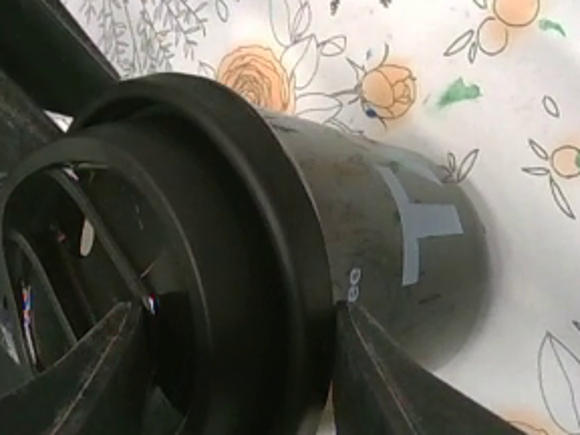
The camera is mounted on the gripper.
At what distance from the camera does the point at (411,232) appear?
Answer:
Roughly 181 millimeters.
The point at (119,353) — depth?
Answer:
Approximately 115 millimeters.
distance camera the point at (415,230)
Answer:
Close to 182 millimeters.
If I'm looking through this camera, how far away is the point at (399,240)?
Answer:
I'd say 175 millimeters.
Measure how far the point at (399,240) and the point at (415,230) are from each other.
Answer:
It comes to 9 millimeters.
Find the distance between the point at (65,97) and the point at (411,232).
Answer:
I'd say 90 millimeters.
